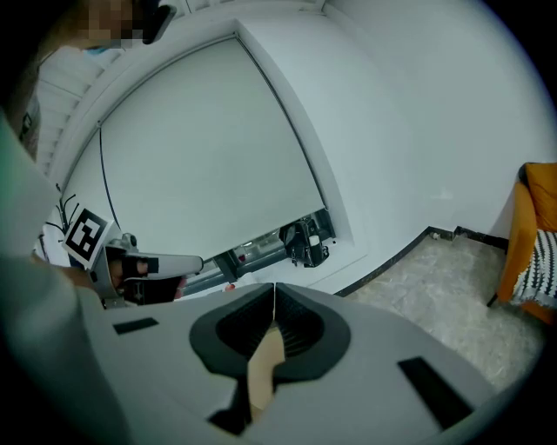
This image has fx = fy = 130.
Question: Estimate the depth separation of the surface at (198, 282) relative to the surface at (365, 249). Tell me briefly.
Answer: Just about 333 millimeters.

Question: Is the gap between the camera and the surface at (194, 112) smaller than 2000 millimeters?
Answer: Yes.

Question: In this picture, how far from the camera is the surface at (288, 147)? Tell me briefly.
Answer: I'd say 834 millimeters.

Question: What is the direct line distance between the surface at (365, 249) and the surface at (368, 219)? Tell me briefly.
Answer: About 216 millimeters, straight-line.

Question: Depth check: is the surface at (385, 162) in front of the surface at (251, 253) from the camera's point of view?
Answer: Yes.

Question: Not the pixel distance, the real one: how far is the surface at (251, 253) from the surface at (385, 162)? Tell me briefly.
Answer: About 1434 millimeters, straight-line.

